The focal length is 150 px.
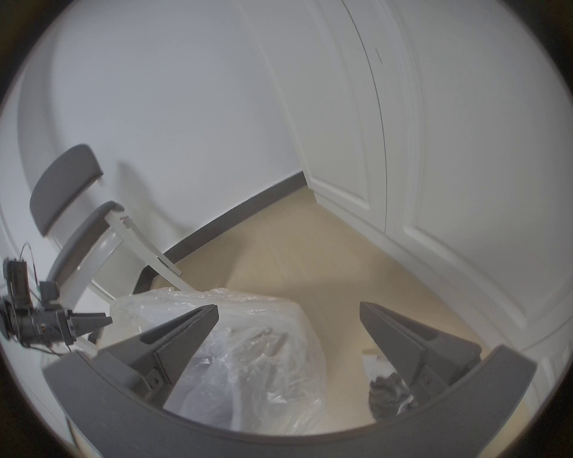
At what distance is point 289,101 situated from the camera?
0.38 metres

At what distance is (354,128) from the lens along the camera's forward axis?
24.6 cm

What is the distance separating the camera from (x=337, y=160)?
35.7 cm

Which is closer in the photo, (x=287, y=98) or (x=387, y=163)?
(x=387, y=163)

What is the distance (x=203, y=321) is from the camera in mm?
72

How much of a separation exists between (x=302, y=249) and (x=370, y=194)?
0.28 metres

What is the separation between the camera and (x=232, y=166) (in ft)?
2.22

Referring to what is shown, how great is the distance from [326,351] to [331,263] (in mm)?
237

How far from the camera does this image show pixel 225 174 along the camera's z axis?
68.4 cm

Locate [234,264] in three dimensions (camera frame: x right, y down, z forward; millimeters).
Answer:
(-207, 136, 594)

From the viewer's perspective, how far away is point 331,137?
32.3 cm

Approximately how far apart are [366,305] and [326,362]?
0.941ft

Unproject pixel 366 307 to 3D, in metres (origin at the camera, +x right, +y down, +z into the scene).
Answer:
(0.050, 0.048, 0.084)

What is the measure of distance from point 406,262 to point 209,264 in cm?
73.6

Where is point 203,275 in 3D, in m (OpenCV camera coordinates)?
(-0.356, 0.197, 0.608)

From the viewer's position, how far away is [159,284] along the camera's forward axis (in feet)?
2.26

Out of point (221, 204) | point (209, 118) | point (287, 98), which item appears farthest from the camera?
point (221, 204)

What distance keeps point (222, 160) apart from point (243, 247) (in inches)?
16.08

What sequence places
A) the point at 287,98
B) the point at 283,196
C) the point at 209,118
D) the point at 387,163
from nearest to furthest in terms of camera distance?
the point at 387,163
the point at 287,98
the point at 209,118
the point at 283,196

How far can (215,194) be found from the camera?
0.71 meters

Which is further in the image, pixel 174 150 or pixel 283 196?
pixel 283 196

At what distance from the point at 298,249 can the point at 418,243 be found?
1.177 feet

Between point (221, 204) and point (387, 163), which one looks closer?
point (387, 163)
